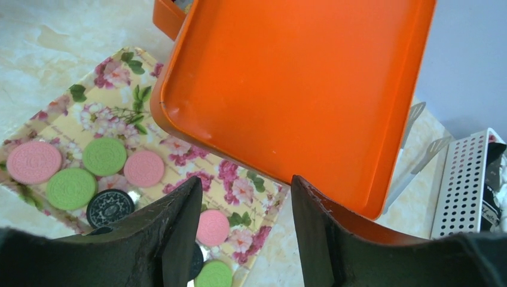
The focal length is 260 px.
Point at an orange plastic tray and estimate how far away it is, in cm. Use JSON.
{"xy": [284, 89], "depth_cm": 19.4}
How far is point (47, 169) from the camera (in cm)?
26.6
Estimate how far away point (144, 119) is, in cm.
32.6
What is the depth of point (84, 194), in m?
0.272
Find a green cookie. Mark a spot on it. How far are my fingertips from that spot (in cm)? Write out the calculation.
Where the fingertips would meet: pixel (246, 181), depth: about 14.9 cm
Green cookie: pixel (104, 153), depth: about 29.0 cm
Forward = object depth - fingertip depth = 29.0 - 14.9 = 14.1 cm
Right of the fingertips: about -16.4 cm
Down from the fingertips: about -1.1 cm
Distance = sqrt(forward^2 + right^2 + down^2) = sqrt(14.1^2 + (-16.4)^2 + (-1.1)^2) = 21.7 cm
